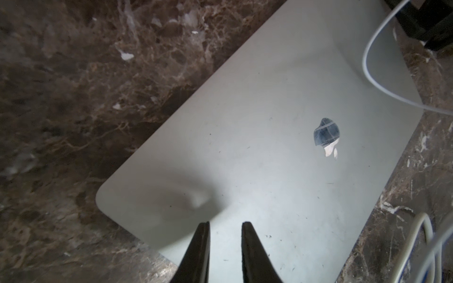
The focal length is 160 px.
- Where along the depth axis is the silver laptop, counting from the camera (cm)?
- The image puts the silver laptop at a depth of 13.1 cm.
